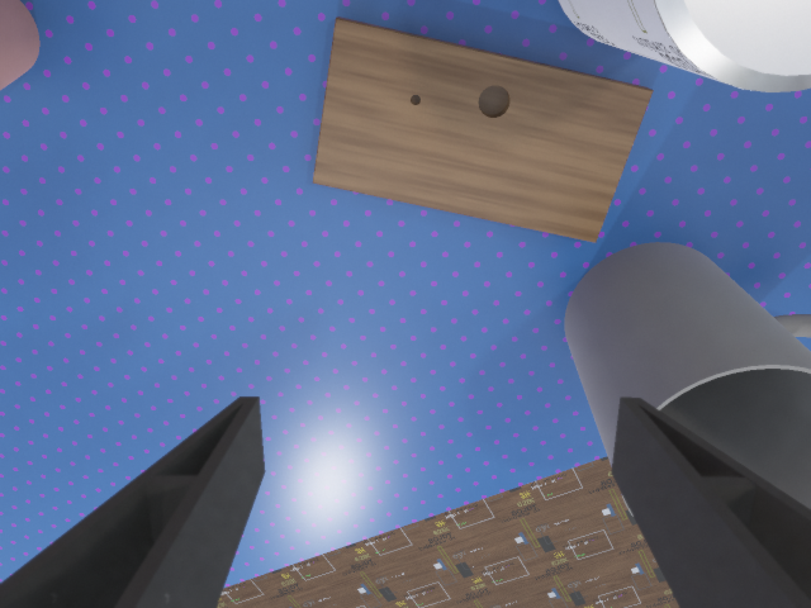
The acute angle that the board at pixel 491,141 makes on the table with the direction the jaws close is 12 degrees.
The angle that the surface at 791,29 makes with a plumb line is 90 degrees.
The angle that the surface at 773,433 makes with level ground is 89 degrees.
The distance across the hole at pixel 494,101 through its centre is 1.2 cm.
